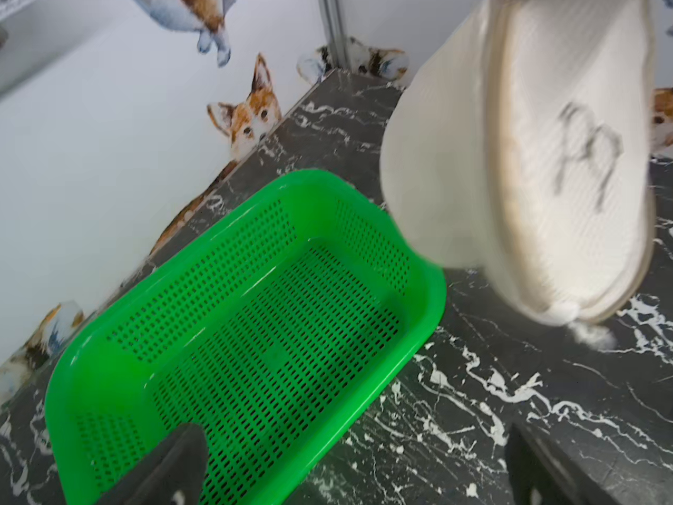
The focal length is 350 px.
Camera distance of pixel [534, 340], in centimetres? Somewhere near 39.1 centimetres.
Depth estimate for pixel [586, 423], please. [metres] About 0.344 metres.
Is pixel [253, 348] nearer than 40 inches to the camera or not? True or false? true
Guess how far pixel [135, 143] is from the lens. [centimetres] That's 51.2 centimetres.
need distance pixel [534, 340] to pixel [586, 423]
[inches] Somewhere around 3.4 inches.
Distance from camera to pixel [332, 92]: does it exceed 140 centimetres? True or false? false
